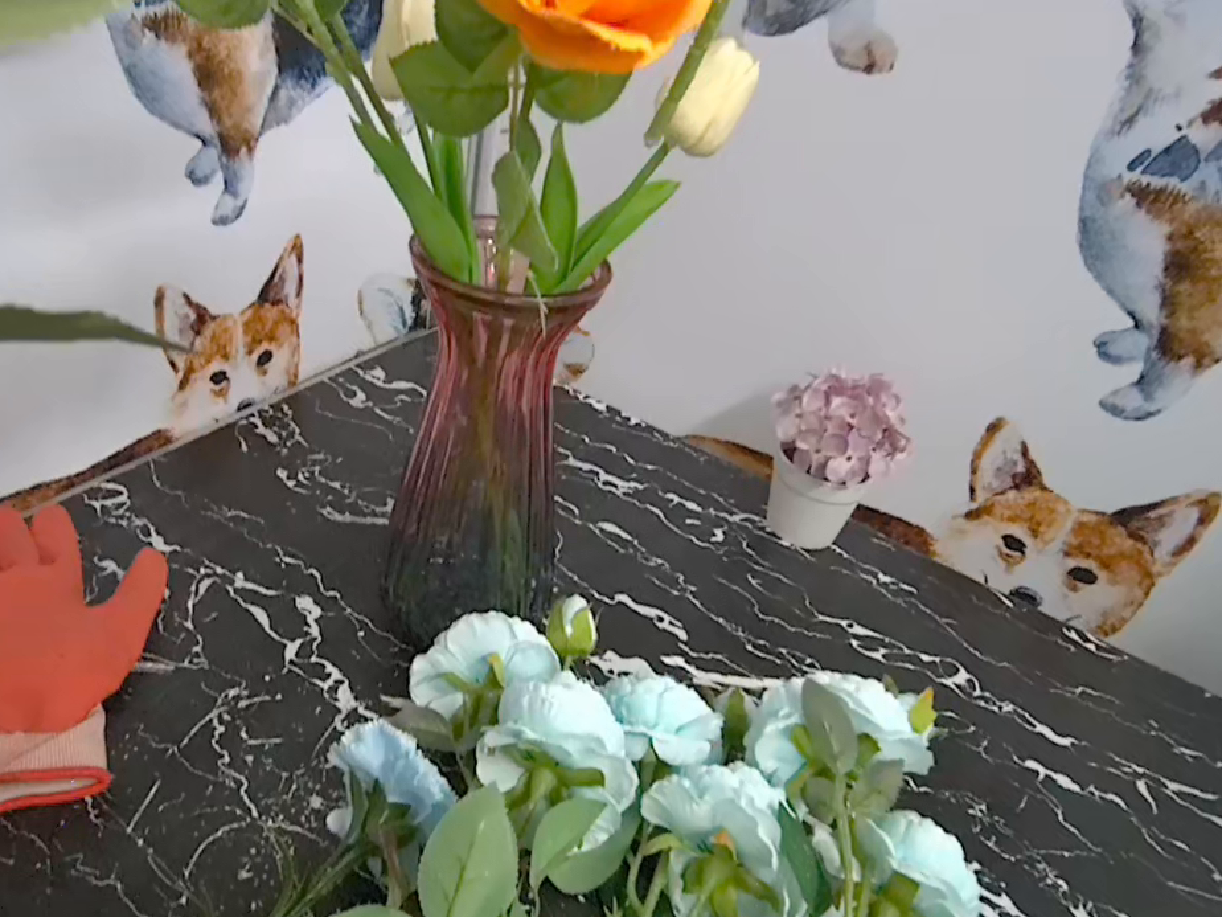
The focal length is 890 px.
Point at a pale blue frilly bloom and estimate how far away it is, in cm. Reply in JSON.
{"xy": [484, 639], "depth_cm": 44.0}
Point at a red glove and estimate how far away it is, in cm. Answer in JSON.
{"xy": [27, 651], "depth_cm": 44.1}
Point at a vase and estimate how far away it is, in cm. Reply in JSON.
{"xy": [476, 507], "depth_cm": 45.8}
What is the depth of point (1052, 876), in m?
0.448
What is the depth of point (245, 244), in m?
0.664
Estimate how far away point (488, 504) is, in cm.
45.8
